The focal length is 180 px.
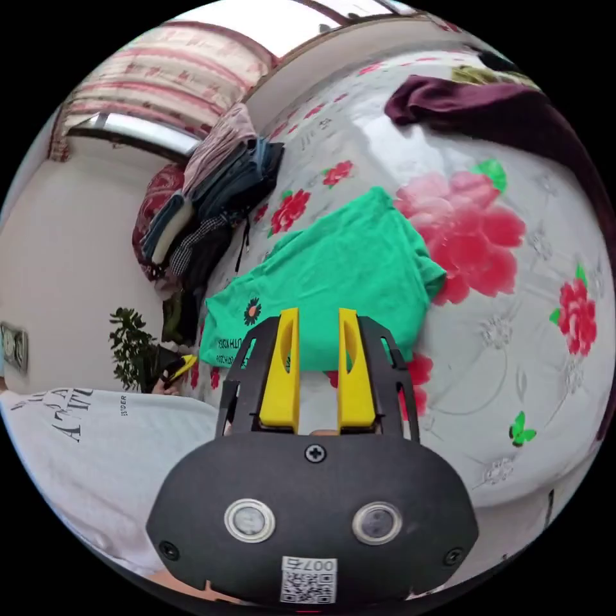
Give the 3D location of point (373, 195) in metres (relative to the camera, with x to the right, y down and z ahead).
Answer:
(0.119, -0.221, 0.279)

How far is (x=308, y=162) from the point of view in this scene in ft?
1.770

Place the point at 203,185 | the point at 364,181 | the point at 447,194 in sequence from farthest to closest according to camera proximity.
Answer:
the point at 203,185
the point at 364,181
the point at 447,194

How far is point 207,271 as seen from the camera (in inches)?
37.35

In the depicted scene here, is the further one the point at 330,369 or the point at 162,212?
the point at 162,212

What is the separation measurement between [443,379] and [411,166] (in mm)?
399

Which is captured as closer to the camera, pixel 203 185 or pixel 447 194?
pixel 447 194

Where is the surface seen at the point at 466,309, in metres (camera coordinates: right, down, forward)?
(0.205, -0.007, 0.181)

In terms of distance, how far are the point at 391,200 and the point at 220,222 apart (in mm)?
870

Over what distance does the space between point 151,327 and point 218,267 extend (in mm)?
1140

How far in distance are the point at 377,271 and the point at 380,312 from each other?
0.064 m

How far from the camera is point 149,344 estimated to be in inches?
36.26

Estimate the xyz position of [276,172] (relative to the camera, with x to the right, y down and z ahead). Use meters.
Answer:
(-0.160, -0.682, 0.702)

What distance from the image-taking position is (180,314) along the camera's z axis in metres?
0.858

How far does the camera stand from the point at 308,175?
1.670ft

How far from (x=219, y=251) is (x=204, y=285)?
25.8cm

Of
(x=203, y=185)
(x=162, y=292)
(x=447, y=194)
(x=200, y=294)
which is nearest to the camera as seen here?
(x=447, y=194)

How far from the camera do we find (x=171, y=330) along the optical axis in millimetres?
838

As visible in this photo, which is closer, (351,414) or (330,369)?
(351,414)

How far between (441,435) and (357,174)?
546mm

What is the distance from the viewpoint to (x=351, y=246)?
29.3 cm

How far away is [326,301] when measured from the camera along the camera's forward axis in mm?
312

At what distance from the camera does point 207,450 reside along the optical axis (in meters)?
0.043
